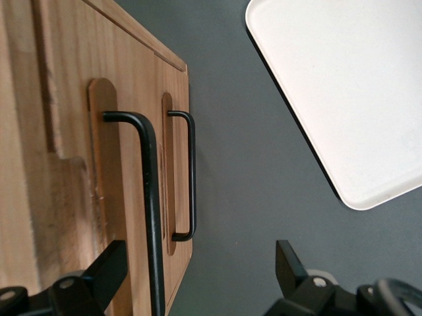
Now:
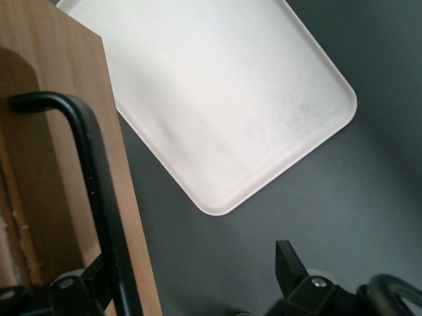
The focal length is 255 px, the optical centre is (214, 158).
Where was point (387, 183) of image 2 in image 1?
out of view
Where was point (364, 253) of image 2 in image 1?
out of view
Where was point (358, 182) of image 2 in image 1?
out of view
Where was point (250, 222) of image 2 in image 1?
[383, 221]
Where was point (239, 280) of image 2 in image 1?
[359, 270]
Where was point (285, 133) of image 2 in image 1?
out of view
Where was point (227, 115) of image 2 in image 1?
[387, 121]
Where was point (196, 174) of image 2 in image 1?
[345, 169]
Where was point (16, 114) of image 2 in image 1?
moved
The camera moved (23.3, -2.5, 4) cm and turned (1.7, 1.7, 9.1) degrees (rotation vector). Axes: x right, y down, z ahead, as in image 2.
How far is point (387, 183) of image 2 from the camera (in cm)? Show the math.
In image 1: out of view, so can't triangulate
Estimated depth ≈ 36.4 cm
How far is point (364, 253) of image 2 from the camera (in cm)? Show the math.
In image 1: out of view, so can't triangulate
Estimated depth ≈ 38.2 cm
